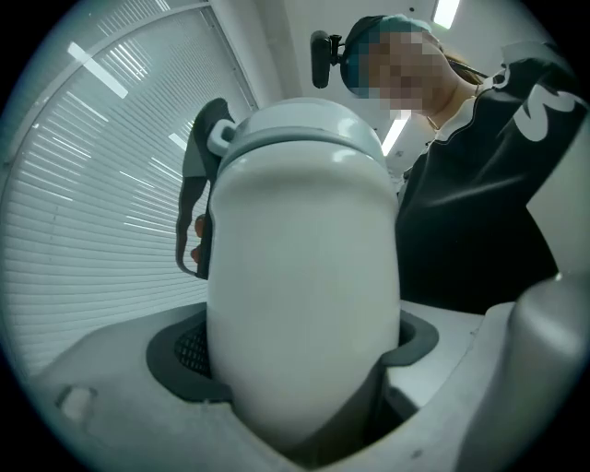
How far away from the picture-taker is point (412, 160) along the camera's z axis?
2161 mm
